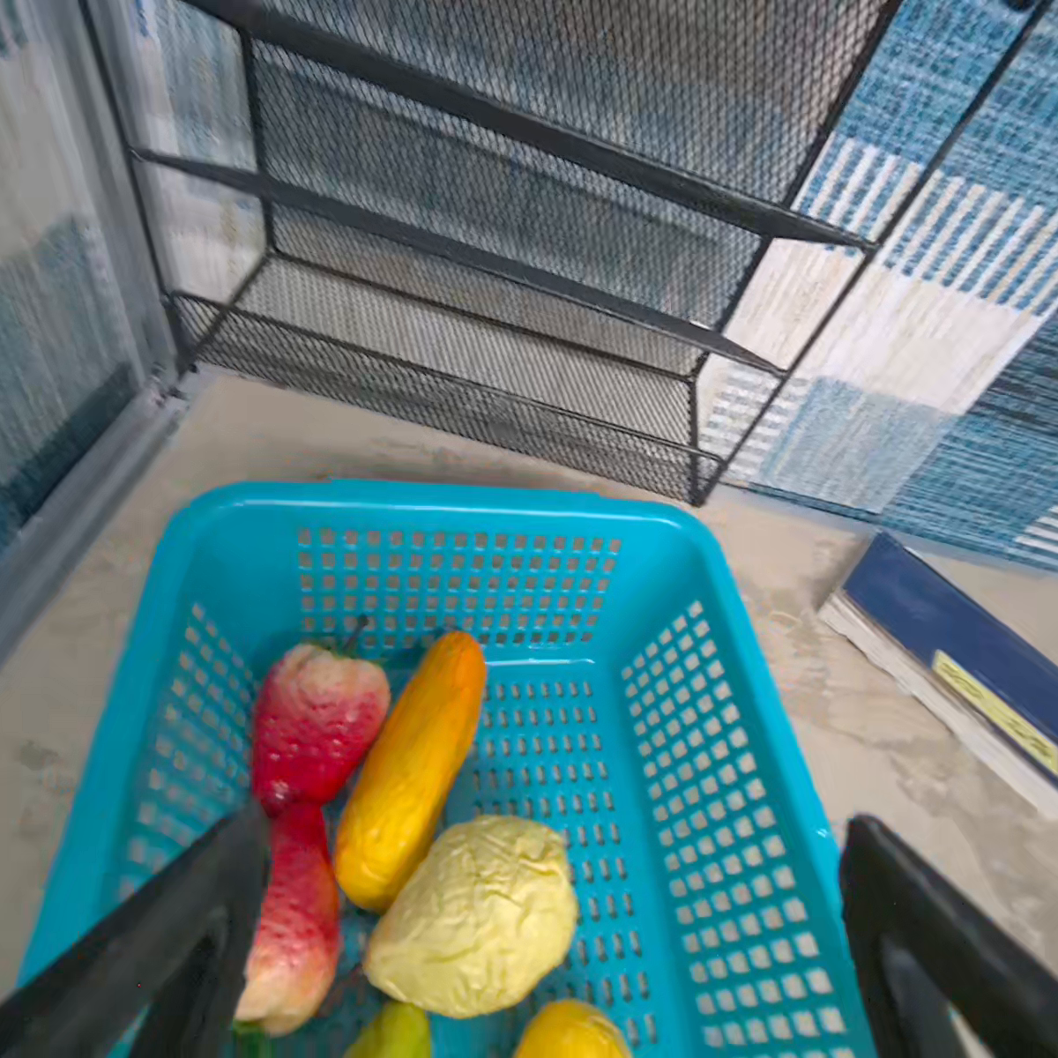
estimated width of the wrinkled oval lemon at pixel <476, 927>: 6.3 centimeters.
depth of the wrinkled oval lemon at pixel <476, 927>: 22.0 centimeters.
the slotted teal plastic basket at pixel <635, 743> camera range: 33.5 centimeters.
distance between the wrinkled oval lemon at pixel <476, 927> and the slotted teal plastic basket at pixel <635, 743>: 13.9 centimeters.
